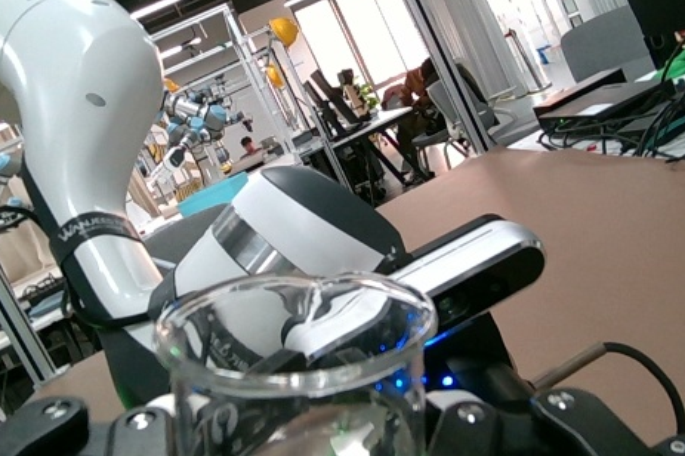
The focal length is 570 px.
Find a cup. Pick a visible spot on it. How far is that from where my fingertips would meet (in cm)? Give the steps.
Where the fingertips would meet: at (323, 358), depth ≈ 16.4 cm
Cup: at (250, 421), depth ≈ 10.6 cm
Ahead = object depth - fingertip depth = 10.6 - 16.4 = -5.8 cm
Right of the fingertips ≈ -1.0 cm
Down from the fingertips ≈ -0.9 cm
Total distance = √(ahead² + right² + down²) = √((-5.8)² + (-1.0)² + (-0.9)²) = 6.0 cm
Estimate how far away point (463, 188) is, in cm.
121.1
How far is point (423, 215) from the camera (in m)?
1.160
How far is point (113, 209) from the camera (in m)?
0.430
